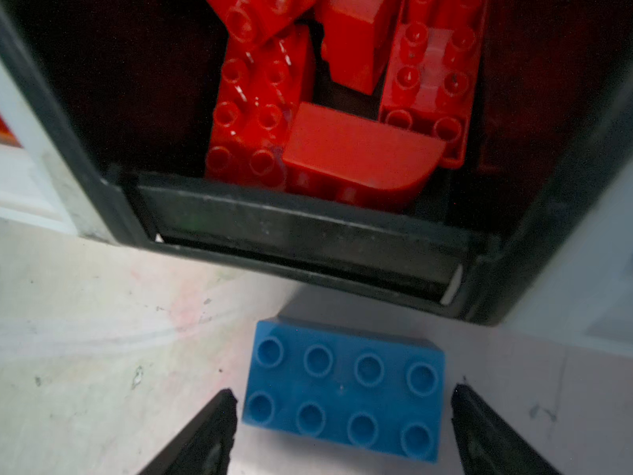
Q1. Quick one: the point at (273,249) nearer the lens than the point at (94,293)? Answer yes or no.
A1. yes

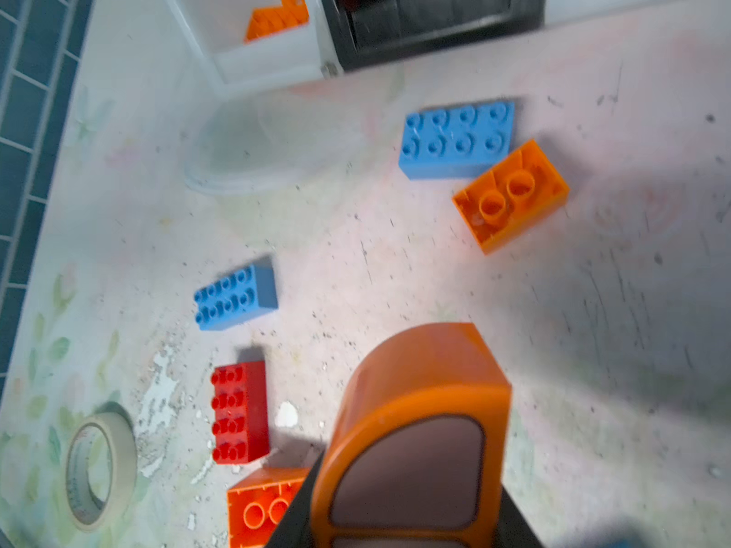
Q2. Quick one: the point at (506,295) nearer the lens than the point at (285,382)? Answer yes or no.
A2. yes

